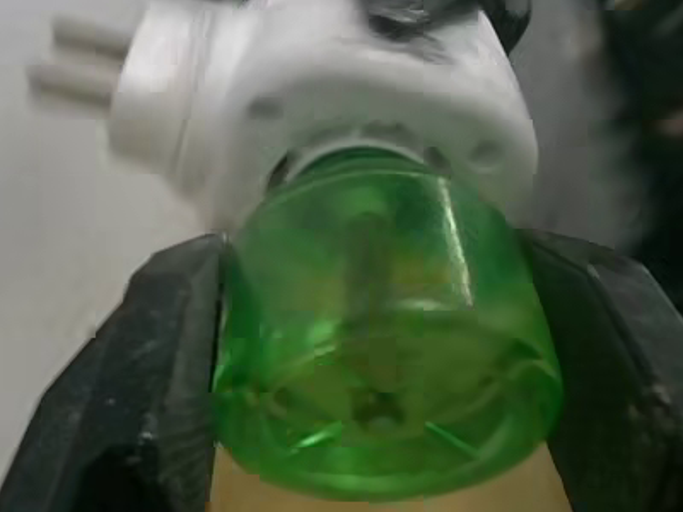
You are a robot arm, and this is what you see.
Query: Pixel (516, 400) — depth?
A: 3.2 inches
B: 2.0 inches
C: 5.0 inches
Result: A
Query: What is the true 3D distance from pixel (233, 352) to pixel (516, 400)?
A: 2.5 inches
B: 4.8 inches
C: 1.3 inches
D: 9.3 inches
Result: C
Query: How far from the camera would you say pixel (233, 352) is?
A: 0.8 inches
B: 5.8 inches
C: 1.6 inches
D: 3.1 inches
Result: D
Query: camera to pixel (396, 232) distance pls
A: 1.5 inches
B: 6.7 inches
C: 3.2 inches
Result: C
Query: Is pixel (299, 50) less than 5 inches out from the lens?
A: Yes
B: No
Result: A
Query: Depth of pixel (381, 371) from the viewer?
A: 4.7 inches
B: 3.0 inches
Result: B
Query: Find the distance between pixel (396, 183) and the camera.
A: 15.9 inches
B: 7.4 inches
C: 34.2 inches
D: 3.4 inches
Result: D
